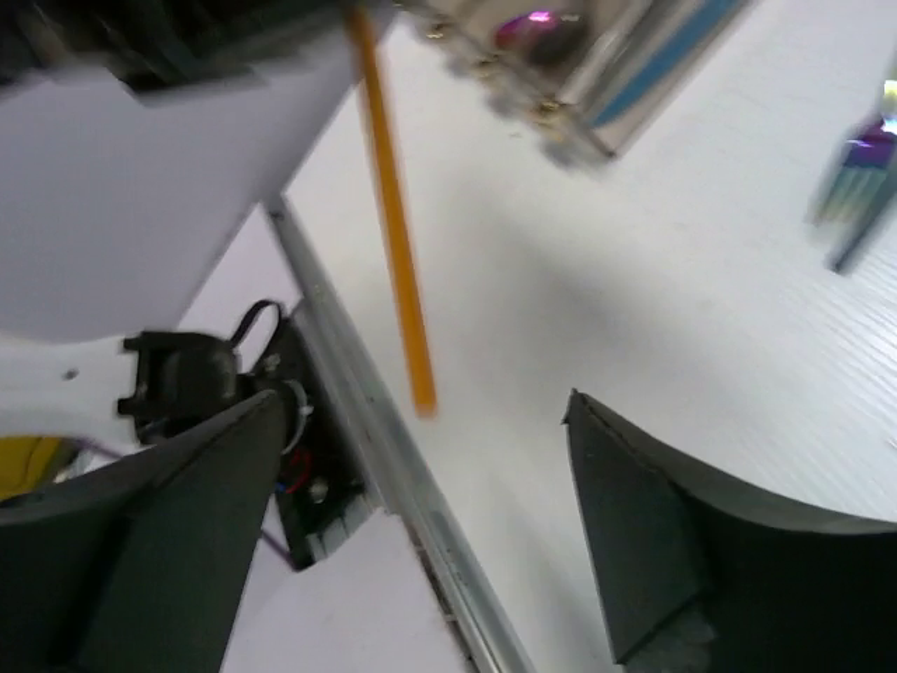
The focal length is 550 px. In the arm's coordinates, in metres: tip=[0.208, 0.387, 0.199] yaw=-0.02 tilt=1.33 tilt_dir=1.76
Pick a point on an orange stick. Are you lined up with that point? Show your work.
Orange stick: pixel (359, 27)
Where the gripper would land if lowered vertically: (668, 477)
Error right in the picture ≈ 0.012 m (measured in the arm's xy plane; from this camera angle, the point appears left of the landing spot)
Error up in the picture ≈ 0.092 m
Picture right, in the arm's axes = (cos(yaw), sin(yaw)) = (cos(-0.02), sin(-0.02)) = (1.000, -0.020)
Picture up, in the arm's axes = (-sin(yaw), cos(yaw)) = (0.020, 1.000)
Move = error right × picture right + error up × picture up = 0.012 × (1.000, -0.020) + 0.092 × (0.020, 1.000) = (0.014, 0.092) m
Target = tip + move = (0.208, 0.387) + (0.014, 0.092) = (0.222, 0.479) m
Length of the move = √(0.014² + 0.092²) = 0.093 m
Lined up (within 0.02 m)? 0.093 ≥ 0.02, so no
